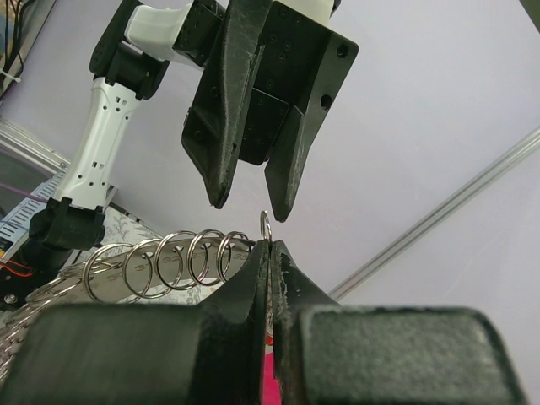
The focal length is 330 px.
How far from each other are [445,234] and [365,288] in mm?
283

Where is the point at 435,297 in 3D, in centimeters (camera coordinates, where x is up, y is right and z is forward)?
(-23.0, 41.2, 82.9)

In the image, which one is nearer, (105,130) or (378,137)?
(105,130)

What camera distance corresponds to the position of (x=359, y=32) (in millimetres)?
685

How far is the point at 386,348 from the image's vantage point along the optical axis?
31 millimetres

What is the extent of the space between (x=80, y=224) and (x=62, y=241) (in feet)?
0.109

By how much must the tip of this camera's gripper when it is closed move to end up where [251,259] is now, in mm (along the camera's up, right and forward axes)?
(0, -7, -32)

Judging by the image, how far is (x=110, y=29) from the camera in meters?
0.460

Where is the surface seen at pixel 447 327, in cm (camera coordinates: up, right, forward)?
(-1.2, 1.7, 3.3)

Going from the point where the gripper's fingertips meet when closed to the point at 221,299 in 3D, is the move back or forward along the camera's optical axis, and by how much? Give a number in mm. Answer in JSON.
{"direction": "back", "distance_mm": 68}

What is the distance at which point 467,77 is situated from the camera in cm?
75.3

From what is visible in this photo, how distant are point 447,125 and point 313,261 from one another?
0.520 m

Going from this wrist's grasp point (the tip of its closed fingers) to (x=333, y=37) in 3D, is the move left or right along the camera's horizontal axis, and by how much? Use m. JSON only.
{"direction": "right", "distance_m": 0.037}

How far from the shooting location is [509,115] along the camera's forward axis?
81.1cm

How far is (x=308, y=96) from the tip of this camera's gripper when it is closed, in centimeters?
9.9

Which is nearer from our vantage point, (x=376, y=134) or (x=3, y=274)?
(x=3, y=274)

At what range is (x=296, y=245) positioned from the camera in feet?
3.188

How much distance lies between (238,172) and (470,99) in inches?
23.07

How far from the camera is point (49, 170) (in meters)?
0.719

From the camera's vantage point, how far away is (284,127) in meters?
0.215

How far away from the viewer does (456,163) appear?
2.856ft

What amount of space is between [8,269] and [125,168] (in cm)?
36.2

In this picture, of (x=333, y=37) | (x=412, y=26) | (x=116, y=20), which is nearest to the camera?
(x=333, y=37)

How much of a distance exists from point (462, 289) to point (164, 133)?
798 mm

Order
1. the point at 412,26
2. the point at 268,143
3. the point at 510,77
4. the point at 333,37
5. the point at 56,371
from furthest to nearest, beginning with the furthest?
the point at 510,77, the point at 412,26, the point at 268,143, the point at 333,37, the point at 56,371

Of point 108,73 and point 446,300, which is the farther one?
point 446,300

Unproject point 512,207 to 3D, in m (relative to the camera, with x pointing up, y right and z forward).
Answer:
(-0.004, 0.589, 0.802)
